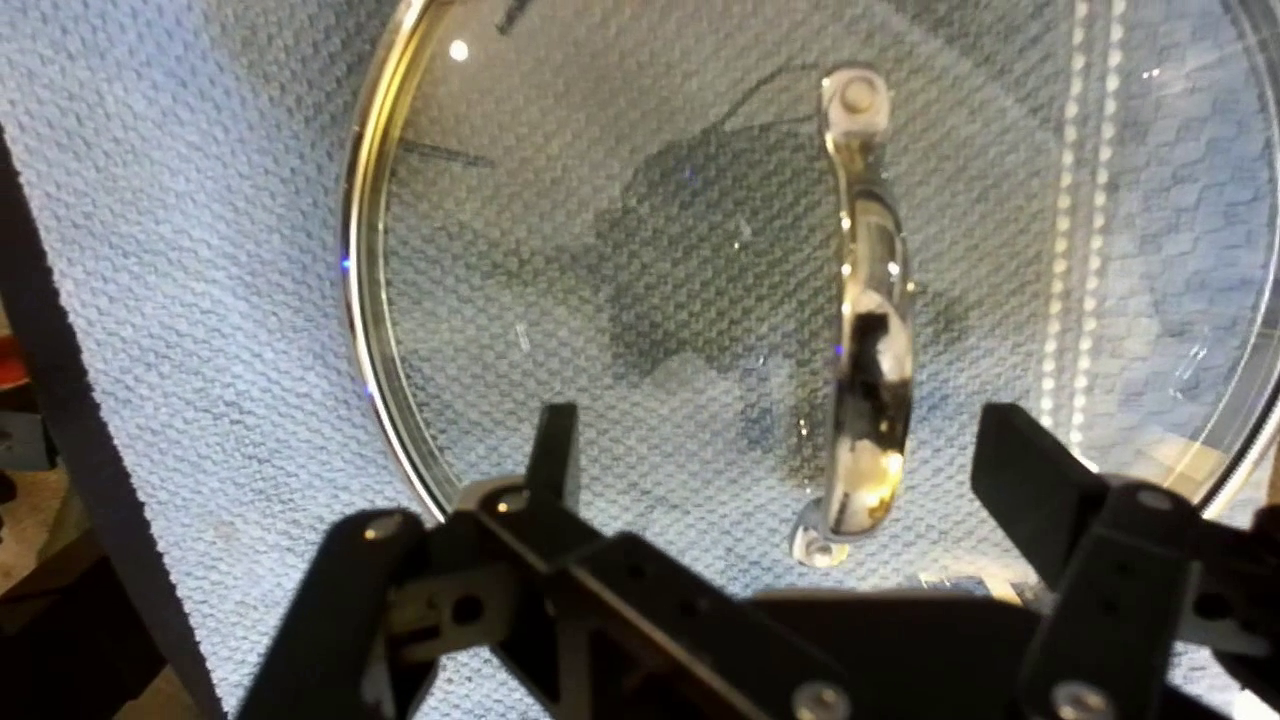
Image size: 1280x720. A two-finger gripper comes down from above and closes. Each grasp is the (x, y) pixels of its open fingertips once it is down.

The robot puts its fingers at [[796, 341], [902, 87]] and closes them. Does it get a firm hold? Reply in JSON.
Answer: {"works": false, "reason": "finger_hits_object"}

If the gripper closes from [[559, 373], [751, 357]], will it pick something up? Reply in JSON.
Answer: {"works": false, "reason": "misses"}

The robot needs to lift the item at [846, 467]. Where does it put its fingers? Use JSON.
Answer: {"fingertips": [[766, 300], [932, 300]]}

